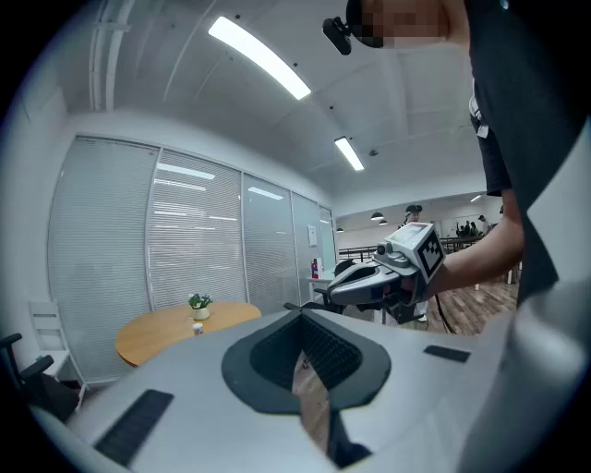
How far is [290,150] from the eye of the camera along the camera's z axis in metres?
2.797

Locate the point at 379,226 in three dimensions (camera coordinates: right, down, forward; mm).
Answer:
(3250, -453, 5028)

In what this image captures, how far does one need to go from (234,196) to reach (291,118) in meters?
1.793

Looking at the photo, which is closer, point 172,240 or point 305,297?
point 172,240

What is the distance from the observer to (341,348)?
0.208 ft

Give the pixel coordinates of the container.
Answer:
(198, 328)

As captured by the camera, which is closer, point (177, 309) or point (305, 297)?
point (177, 309)

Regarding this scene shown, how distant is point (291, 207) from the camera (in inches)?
104.59

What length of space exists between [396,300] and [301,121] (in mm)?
2984

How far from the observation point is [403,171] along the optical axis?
3.018m

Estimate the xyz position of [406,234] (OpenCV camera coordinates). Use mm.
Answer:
(185, -7, 198)

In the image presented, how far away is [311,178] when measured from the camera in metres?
3.403

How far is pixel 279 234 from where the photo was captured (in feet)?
7.584

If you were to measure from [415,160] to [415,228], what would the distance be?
4.487m

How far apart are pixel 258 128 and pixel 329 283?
114.54 inches

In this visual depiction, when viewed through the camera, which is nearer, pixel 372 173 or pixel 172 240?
pixel 172 240

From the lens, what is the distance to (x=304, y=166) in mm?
3180

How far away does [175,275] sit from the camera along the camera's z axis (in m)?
1.110
